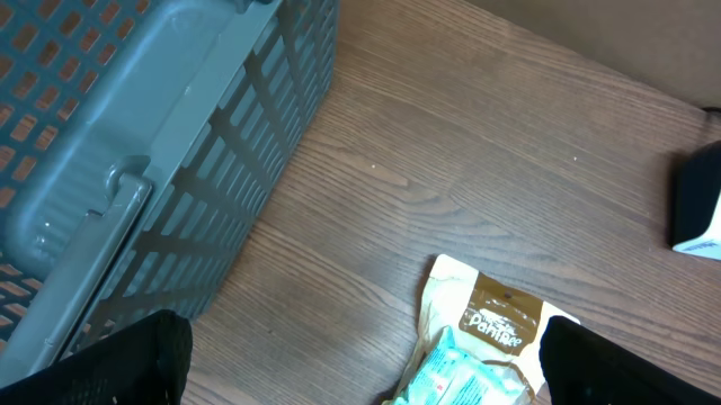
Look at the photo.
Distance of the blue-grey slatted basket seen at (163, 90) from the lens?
It's about 42.0 centimeters away.
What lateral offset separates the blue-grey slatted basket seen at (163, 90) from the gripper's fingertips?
22.9 centimeters to the left, more or less.
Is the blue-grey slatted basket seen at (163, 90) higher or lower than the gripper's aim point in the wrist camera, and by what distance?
Estimate: 0.5 centimeters up.
